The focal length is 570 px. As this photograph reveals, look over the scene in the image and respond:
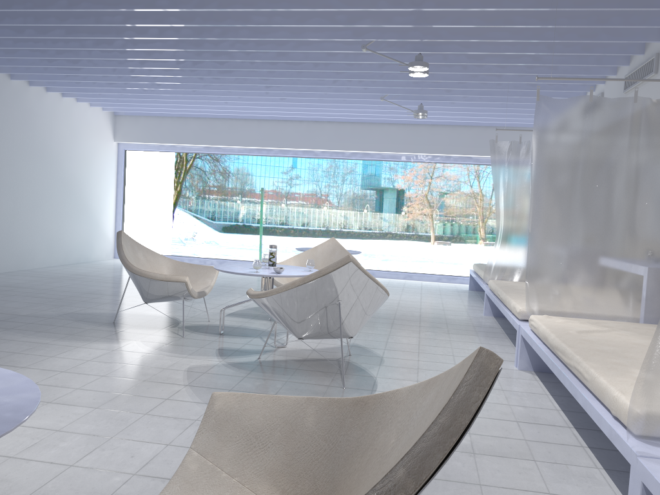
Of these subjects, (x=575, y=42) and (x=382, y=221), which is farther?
(x=382, y=221)

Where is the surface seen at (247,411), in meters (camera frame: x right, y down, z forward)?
(-0.22, 0.45, 1.55)

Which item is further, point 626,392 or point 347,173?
point 347,173

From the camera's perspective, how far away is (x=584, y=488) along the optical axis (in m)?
2.17

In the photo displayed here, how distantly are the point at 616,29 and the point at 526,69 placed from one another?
3.81 feet

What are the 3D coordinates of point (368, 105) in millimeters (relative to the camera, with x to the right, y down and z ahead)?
(531, -1970, 7922)

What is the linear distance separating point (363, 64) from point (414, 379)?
3537 mm

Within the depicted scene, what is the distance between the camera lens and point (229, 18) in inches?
181

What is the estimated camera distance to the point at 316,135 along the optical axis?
9150 mm

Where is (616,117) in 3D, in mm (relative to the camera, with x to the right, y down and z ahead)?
(1892, -858, 3775)

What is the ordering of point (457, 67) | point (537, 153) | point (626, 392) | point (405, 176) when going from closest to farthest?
point (626, 392), point (537, 153), point (457, 67), point (405, 176)

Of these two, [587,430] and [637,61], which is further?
[637,61]

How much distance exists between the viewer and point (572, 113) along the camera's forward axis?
3793 mm

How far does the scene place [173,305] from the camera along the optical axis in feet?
18.4

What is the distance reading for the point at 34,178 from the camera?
7812 mm

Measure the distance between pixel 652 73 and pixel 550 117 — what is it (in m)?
1.34

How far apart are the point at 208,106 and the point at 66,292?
3836mm

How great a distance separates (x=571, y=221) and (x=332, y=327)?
5.83 ft

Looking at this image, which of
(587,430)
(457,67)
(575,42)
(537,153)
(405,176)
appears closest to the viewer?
(587,430)

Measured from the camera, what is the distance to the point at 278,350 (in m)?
4.06

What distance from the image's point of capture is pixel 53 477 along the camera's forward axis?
2.02 meters

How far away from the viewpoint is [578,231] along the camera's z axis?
3.83 m

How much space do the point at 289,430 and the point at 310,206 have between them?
9.62 m
